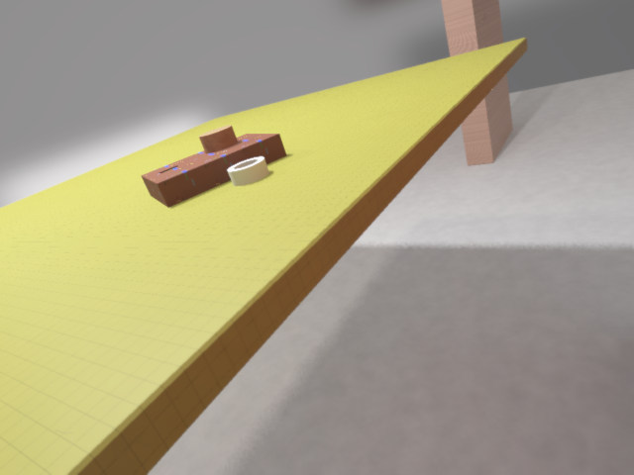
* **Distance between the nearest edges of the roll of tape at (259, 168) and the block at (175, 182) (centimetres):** 1.3
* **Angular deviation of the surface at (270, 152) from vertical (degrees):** 0
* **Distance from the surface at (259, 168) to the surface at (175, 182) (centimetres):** 10.5
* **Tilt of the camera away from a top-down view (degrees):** 67
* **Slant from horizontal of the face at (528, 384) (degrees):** 0
